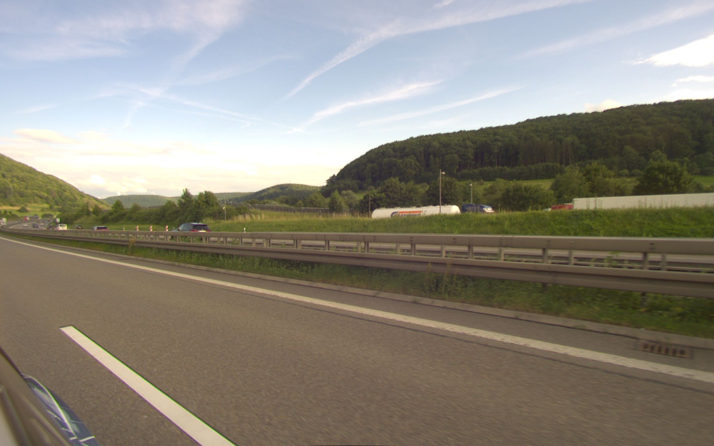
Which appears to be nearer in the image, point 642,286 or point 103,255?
point 642,286

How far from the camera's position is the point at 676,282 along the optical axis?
4857 mm

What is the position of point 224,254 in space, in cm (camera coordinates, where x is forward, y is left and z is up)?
(1291, 441, -111)

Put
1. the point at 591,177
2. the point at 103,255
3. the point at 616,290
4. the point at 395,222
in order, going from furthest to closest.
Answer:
the point at 591,177 > the point at 395,222 > the point at 103,255 > the point at 616,290

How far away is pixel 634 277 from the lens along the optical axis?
5.19m

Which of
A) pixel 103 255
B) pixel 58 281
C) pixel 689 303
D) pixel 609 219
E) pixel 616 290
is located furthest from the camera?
pixel 609 219

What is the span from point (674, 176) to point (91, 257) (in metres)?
71.2

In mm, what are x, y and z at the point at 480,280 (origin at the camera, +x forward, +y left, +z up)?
(6879, -2385, -1061)

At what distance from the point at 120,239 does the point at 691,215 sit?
31602 mm

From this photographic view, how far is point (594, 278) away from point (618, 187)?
6668 centimetres

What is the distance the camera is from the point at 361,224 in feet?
121

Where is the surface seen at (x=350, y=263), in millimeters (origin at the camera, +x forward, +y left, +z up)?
(8761, 35, -953)

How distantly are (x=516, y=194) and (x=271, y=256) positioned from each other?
2338 inches

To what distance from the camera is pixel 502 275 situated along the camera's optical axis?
633 centimetres

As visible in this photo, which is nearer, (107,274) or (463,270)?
(463,270)

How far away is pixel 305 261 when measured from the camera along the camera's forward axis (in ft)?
33.4

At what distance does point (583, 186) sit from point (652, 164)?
38.3 ft

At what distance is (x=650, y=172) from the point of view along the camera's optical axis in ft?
184

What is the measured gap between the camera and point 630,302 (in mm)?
5497

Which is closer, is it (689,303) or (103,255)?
(689,303)

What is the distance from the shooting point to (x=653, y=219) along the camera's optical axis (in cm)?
2188

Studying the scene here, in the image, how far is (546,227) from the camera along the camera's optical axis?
991 inches

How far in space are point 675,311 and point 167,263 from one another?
49.0 ft
